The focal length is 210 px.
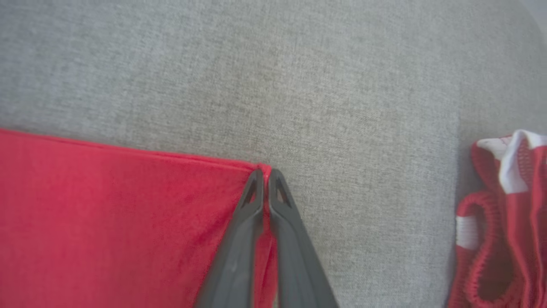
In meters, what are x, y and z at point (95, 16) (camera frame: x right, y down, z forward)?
(-0.077, -0.067, 0.086)

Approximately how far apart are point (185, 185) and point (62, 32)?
83mm

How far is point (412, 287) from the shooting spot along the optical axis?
4.49 inches

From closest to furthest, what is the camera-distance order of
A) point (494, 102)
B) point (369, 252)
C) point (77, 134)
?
point (77, 134)
point (369, 252)
point (494, 102)

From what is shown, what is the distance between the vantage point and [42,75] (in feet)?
0.262

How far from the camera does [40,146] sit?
0.079 m

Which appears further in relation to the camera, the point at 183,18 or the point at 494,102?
the point at 494,102

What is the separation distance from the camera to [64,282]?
7.8 centimetres

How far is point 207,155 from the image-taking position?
93 mm

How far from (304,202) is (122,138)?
0.084 m

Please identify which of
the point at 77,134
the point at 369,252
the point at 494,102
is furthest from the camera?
the point at 494,102

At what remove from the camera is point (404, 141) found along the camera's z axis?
11.7 centimetres

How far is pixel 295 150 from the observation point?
102mm

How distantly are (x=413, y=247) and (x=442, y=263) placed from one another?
0.025m

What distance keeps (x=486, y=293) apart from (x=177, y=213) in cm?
16.2

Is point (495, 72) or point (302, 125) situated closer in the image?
point (302, 125)

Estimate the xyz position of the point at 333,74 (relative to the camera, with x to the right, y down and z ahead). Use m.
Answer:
(0.031, -0.050, 0.110)

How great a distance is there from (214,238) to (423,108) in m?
0.137

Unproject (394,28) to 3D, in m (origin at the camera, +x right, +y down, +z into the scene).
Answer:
(0.074, -0.086, 0.124)

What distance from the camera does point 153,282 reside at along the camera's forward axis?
0.284ft

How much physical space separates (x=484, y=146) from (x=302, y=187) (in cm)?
11.4

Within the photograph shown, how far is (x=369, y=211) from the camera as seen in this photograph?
0.359 feet

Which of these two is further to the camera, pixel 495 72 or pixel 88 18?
pixel 495 72
